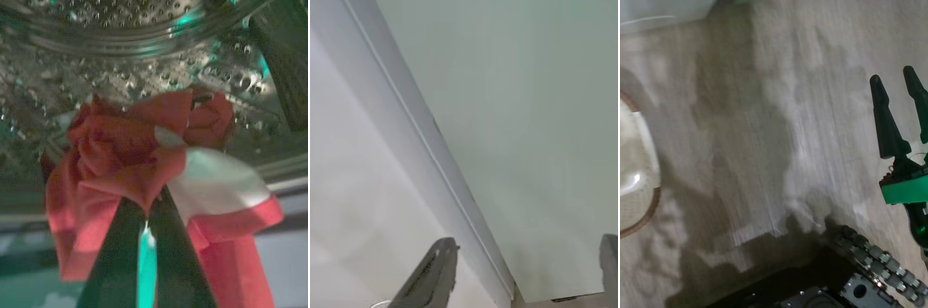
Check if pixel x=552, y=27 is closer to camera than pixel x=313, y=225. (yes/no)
yes

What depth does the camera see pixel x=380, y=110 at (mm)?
251 millimeters

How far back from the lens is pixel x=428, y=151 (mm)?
283 millimeters

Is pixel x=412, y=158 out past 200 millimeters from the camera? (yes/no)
yes

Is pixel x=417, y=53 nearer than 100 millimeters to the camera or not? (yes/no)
no

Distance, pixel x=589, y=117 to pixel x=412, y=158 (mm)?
133 millimeters

